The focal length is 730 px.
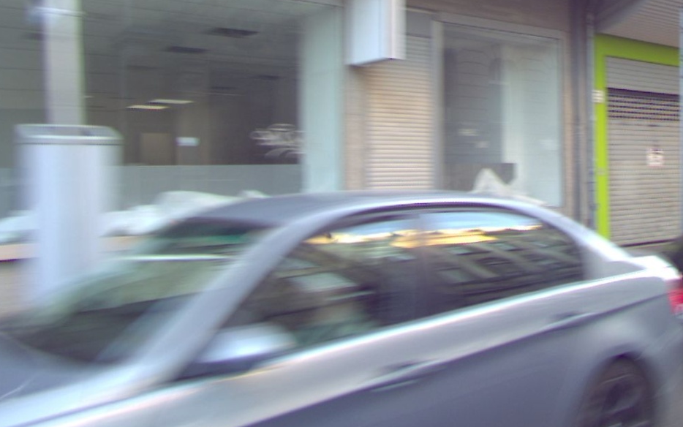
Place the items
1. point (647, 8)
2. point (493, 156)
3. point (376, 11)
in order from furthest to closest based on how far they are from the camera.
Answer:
point (493, 156) → point (647, 8) → point (376, 11)

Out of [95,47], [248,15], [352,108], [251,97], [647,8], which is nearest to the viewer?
[352,108]

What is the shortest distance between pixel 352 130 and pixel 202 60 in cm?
566

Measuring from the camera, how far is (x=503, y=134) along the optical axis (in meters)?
10.9

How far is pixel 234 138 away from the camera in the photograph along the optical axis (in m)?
20.1

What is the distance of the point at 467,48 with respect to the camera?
11517mm

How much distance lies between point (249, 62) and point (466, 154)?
4.44 meters

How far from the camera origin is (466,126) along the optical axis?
38.3ft

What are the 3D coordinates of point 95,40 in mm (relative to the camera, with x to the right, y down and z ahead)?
(-3538, -2462, 11264)

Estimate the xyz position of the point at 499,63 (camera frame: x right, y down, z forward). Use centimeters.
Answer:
(244, -223, 1091)

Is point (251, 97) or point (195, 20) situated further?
point (251, 97)

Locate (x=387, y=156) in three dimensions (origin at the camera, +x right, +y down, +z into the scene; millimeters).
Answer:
(569, -660, 8762)

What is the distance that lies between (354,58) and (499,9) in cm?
252

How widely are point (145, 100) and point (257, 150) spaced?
446 cm

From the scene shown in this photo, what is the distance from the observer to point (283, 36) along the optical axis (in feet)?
35.4

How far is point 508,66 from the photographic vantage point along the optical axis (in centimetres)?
1086

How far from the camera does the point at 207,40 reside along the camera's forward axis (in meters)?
11.2

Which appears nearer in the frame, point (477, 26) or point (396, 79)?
point (396, 79)

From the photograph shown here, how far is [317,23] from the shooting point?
29.0 ft

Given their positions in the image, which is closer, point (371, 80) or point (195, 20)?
point (371, 80)

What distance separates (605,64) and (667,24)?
117 cm

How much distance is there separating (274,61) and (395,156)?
5.20m

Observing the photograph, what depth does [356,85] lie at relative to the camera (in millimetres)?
8459
